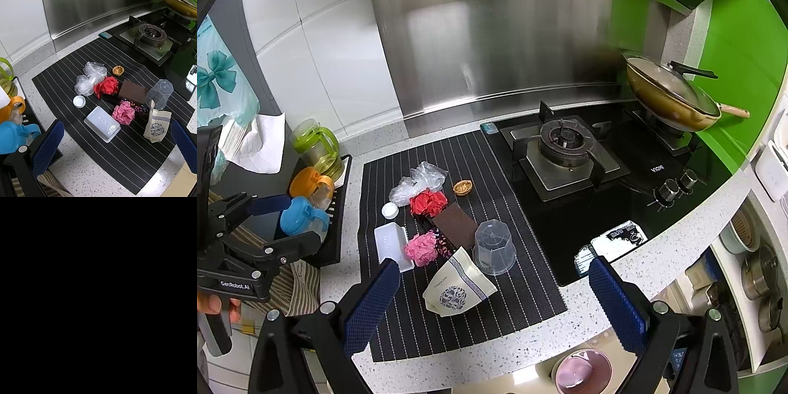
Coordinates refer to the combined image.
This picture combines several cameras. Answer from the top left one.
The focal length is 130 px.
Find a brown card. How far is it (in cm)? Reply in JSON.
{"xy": [133, 92], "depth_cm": 33.4}
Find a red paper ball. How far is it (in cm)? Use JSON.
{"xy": [107, 87], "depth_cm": 31.0}
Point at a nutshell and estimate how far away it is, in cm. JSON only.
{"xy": [118, 70], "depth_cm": 39.2}
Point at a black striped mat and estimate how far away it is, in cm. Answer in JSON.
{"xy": [128, 144], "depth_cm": 28.4}
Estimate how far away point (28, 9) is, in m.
0.246
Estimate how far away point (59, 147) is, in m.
0.260
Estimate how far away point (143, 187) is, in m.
0.227
